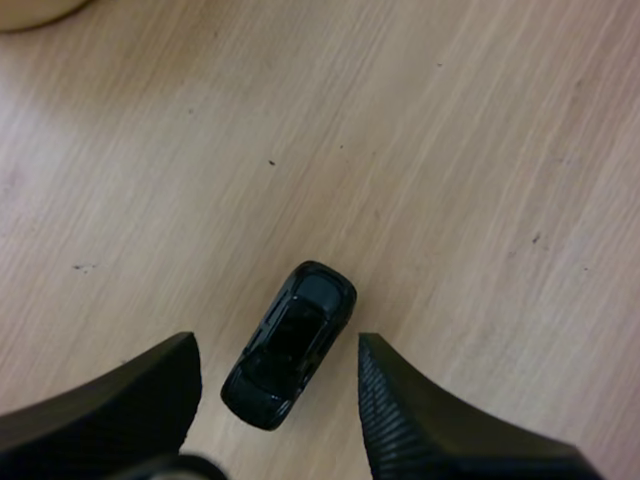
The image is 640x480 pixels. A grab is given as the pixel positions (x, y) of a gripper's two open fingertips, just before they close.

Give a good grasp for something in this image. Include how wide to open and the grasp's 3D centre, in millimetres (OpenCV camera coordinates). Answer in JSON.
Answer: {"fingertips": [[239, 307], [345, 373]], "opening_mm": 51, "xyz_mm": [-12, 39, 158]}

